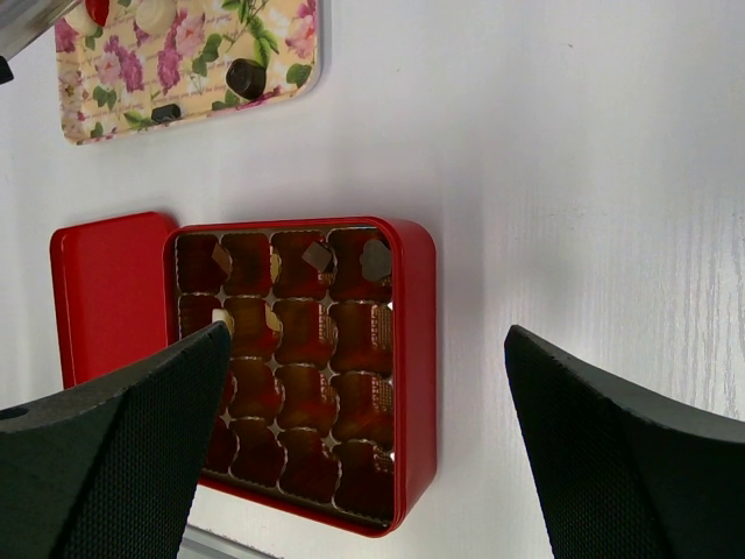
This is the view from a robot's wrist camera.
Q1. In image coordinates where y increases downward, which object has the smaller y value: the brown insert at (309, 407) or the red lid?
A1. the red lid

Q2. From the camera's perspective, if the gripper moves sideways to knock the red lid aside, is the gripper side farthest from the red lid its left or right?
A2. right

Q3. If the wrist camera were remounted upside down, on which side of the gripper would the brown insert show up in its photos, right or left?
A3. right

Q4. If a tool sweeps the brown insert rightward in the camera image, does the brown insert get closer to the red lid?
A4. no

